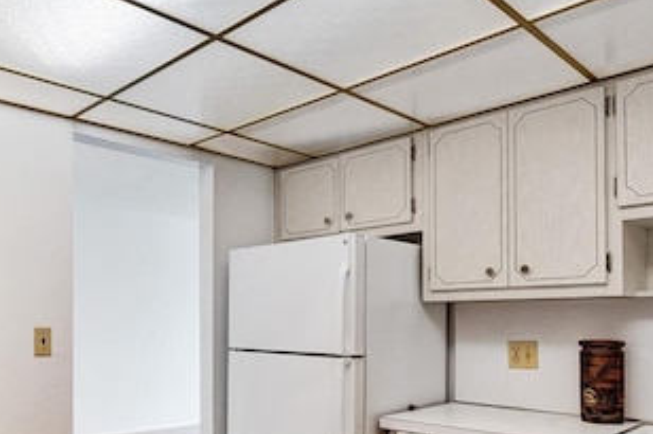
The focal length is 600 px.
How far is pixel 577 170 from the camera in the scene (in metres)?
2.52

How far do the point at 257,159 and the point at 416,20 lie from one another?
1542 millimetres

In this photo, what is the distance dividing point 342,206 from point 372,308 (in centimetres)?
76

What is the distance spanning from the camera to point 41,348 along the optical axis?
7.30 ft

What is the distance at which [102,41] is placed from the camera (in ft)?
6.09

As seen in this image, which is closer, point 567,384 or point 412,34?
point 412,34

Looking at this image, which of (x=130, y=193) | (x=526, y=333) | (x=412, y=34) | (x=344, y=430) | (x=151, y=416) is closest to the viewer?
(x=412, y=34)

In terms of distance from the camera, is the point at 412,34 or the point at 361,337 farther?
the point at 361,337

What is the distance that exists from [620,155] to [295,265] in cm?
124

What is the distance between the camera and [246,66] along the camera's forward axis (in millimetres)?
2134

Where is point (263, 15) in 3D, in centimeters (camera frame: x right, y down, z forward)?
(-19, -56, 180)

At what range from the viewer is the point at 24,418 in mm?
2126

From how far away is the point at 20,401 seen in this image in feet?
6.97

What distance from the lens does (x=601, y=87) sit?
2.51 meters

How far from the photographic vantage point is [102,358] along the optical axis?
5.89 metres

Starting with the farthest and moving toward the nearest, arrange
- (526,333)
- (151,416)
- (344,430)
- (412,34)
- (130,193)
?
(151,416) > (130,193) > (526,333) > (344,430) > (412,34)

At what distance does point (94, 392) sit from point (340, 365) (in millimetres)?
4321

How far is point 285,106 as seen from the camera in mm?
2543

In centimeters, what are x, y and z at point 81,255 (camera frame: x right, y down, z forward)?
(-251, 38, 582)

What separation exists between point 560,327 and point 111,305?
4651 mm

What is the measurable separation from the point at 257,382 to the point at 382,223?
0.96 meters

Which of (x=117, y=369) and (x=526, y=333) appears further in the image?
(x=117, y=369)

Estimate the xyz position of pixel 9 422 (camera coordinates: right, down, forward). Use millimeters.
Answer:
(-1234, 796, 2079)
